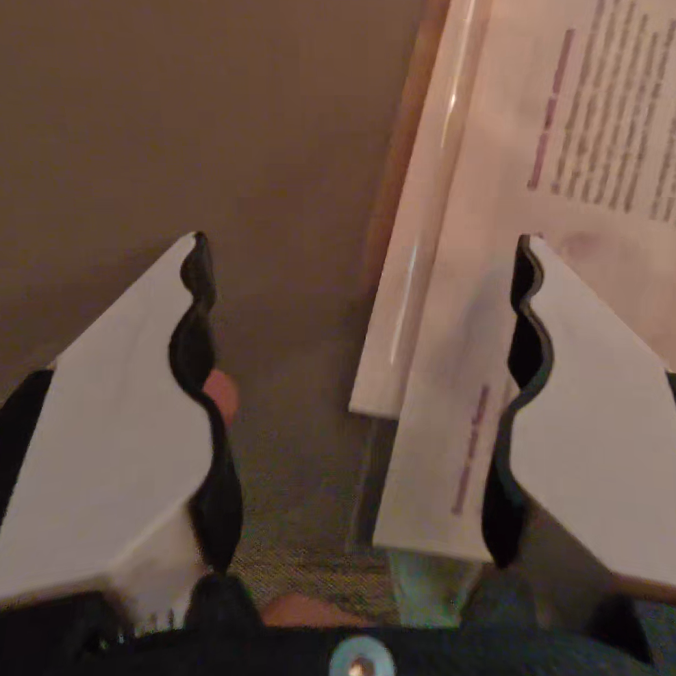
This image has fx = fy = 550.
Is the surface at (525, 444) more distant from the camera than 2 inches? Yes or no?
yes
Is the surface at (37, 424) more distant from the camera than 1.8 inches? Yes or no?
yes
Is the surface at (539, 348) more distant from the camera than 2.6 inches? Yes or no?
yes
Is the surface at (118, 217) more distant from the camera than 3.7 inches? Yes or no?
yes
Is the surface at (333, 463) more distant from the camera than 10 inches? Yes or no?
no
